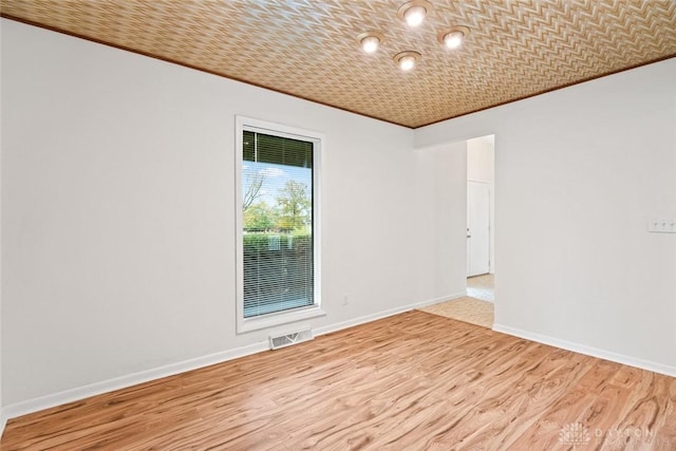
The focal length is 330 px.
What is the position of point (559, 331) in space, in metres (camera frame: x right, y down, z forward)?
(2.21, 1.06, 3.28)

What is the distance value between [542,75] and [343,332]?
10.6ft

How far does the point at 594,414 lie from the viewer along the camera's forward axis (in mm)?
2125

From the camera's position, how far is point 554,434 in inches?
76.2

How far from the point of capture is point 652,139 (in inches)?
108

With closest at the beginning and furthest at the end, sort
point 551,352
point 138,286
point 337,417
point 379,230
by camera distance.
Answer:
point 337,417 < point 138,286 < point 551,352 < point 379,230

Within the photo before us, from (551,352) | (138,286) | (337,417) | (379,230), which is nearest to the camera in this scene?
(337,417)

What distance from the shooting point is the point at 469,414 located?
2.15 metres

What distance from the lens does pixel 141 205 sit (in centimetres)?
257

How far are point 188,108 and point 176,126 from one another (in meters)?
0.19

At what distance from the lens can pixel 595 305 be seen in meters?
3.05

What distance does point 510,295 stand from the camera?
3658 mm

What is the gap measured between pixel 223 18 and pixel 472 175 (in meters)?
6.24

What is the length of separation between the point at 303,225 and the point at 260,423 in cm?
201

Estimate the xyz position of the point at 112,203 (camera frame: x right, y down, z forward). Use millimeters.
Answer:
(-1690, -166, 2457)

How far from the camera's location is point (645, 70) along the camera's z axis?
276 centimetres

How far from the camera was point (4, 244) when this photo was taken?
83.0 inches

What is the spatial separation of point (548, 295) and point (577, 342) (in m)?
0.48

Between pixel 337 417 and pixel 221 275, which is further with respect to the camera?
pixel 221 275

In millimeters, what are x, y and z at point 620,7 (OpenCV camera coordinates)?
(1742, -1342, 2021)

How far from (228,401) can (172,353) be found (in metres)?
0.75

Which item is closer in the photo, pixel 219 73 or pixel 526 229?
pixel 219 73

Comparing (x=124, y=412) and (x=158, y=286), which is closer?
(x=124, y=412)
